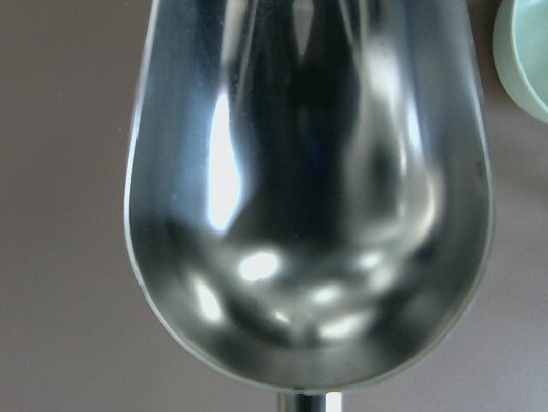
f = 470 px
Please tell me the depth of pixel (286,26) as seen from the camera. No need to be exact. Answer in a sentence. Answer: In camera coordinates, pixel (286,26) has a depth of 17 centimetres.
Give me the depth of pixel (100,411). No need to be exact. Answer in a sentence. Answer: The camera depth at pixel (100,411) is 33 centimetres.
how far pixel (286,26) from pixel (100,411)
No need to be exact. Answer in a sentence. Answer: The actual distance between pixel (286,26) and pixel (100,411) is close to 29 centimetres.
